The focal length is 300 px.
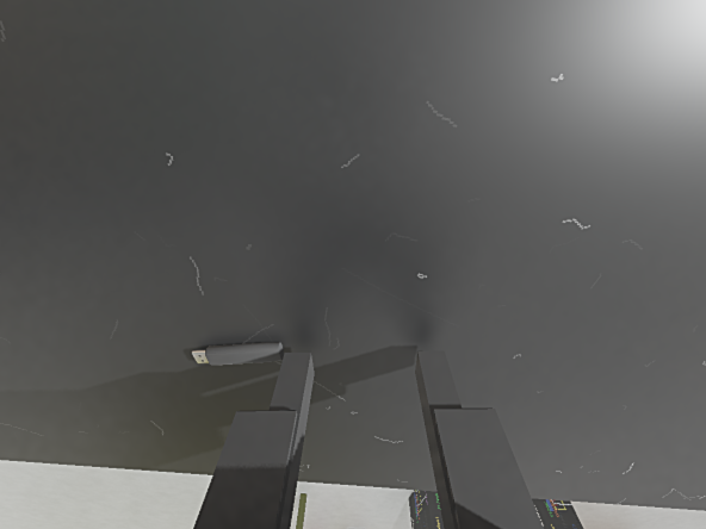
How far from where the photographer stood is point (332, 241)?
0.11 metres

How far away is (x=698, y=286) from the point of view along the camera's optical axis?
0.12 m

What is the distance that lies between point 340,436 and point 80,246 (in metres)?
0.17

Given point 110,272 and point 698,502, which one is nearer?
point 110,272

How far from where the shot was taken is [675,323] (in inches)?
5.12

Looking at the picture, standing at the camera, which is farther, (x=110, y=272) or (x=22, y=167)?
(x=110, y=272)

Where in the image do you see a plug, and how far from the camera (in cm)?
(240, 354), 13.7 cm

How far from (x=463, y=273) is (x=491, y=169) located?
40 mm

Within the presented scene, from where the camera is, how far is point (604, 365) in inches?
5.74

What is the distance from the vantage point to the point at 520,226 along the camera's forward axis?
10.6cm

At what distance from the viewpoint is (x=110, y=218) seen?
4.25 inches

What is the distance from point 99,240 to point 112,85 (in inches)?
2.19

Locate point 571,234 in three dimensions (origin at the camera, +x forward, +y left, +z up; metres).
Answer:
(0.107, -0.080, 0.011)

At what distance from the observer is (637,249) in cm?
11.0

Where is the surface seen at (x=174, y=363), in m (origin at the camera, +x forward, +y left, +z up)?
(0.150, 0.089, -0.050)

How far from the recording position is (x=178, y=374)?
15.5 centimetres

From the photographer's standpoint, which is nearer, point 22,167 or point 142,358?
point 22,167

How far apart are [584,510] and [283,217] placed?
2823mm
